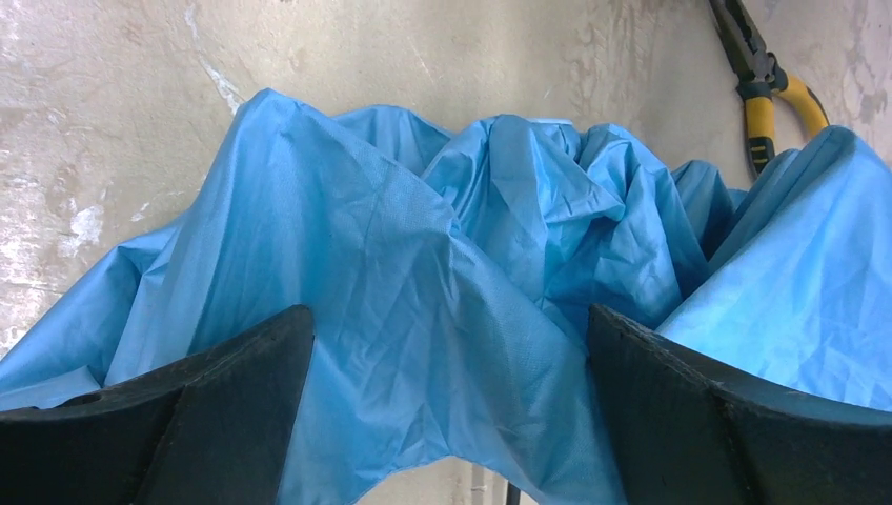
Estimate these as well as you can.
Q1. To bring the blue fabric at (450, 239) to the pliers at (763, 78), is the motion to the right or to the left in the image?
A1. right

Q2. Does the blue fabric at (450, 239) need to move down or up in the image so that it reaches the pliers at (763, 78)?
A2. up

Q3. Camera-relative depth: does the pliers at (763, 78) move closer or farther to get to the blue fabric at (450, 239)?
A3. closer

